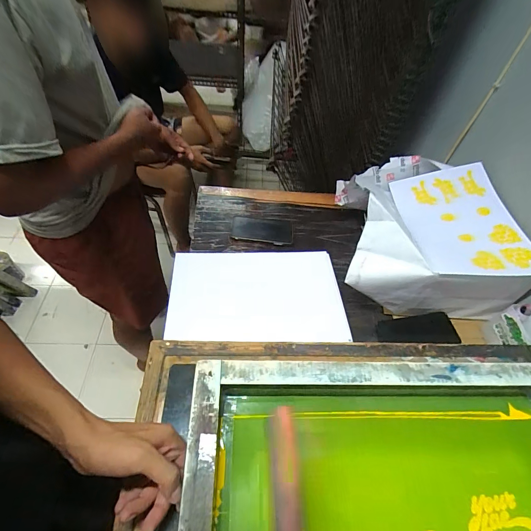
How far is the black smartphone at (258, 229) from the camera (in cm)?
81.9
